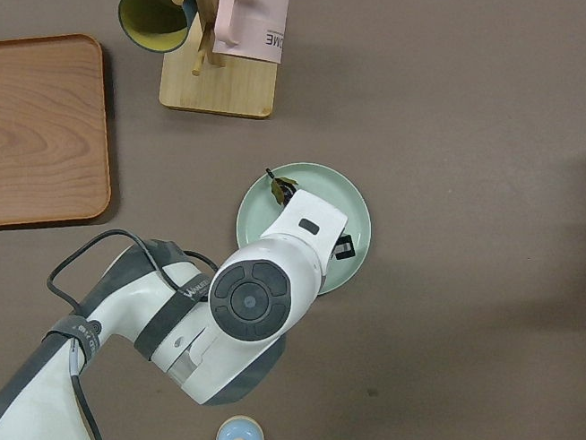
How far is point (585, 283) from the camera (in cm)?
84.8
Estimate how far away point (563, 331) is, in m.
0.844
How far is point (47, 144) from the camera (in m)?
0.855
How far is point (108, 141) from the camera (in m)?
0.855
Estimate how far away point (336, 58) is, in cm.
87.9
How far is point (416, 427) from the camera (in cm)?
83.8
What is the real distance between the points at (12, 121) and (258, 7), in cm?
39.7
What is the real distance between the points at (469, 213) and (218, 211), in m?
0.351
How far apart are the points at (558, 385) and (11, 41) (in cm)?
90.5
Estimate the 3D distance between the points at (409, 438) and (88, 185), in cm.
56.2
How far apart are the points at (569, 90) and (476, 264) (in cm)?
28.7
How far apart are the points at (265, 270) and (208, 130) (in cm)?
41.7
